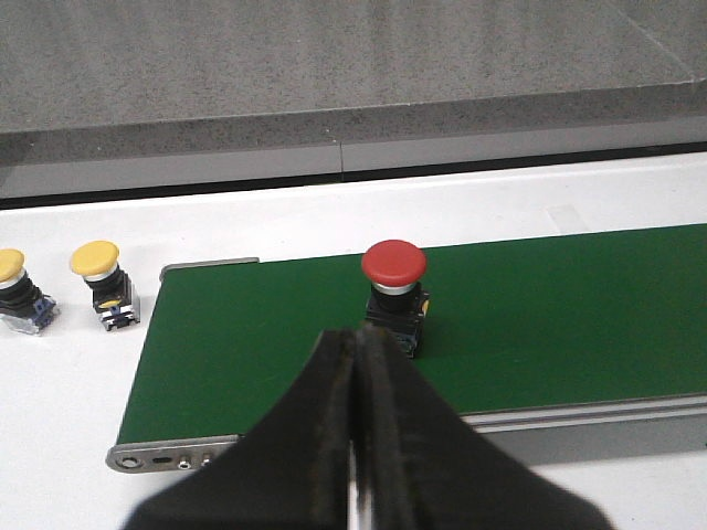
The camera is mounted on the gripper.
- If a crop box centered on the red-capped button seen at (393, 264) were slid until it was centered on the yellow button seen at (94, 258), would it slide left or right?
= left
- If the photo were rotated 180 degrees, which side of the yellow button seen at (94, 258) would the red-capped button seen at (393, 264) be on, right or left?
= left
